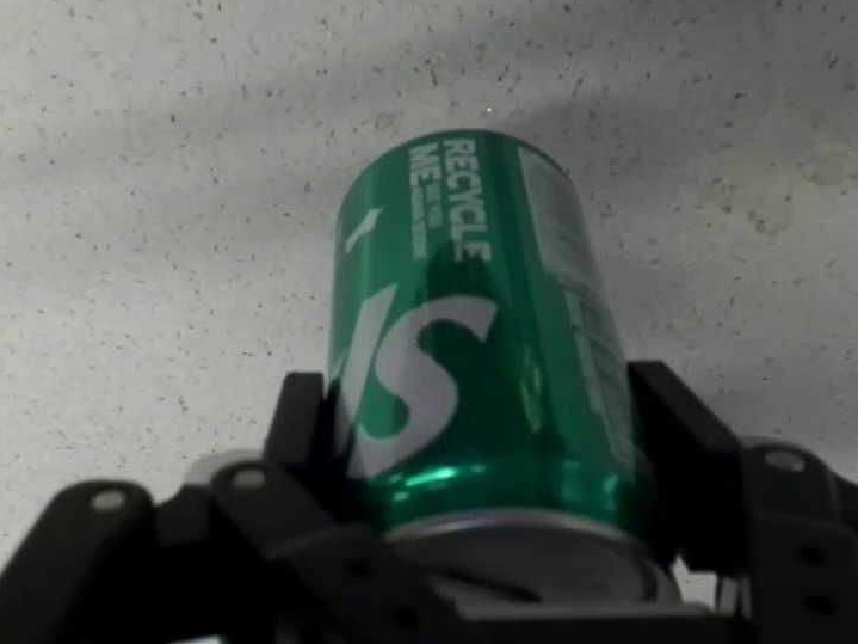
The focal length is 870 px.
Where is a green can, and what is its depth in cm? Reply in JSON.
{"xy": [481, 428], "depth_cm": 13.0}
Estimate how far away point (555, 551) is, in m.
0.12
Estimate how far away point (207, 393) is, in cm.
40.5
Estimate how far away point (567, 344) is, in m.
0.14
